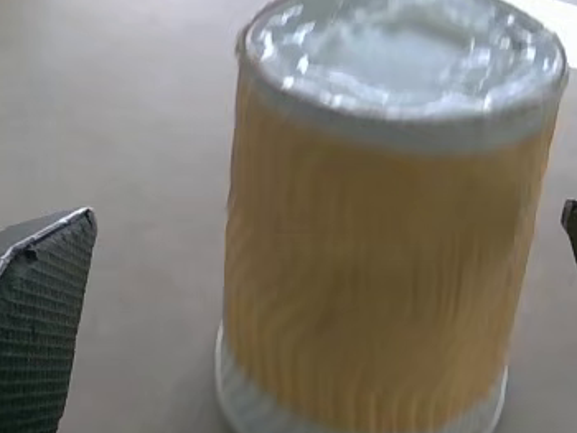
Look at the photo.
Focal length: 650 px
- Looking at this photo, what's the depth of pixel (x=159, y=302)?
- Looking through the camera, pixel (x=159, y=302) is about 16.6 centimetres away.
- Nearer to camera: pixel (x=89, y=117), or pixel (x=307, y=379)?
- Looking at pixel (x=89, y=117) and pixel (x=307, y=379), the camera sits closer to pixel (x=307, y=379).
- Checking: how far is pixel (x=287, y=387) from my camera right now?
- Pixel (x=287, y=387) has a depth from the camera of 13.3 centimetres.
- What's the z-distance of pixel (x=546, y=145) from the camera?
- From the lens, pixel (x=546, y=145) is about 11.4 centimetres away.
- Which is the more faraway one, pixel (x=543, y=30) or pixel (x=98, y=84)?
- Of the pair pixel (x=543, y=30) and pixel (x=98, y=84), the one farther out is pixel (x=98, y=84).
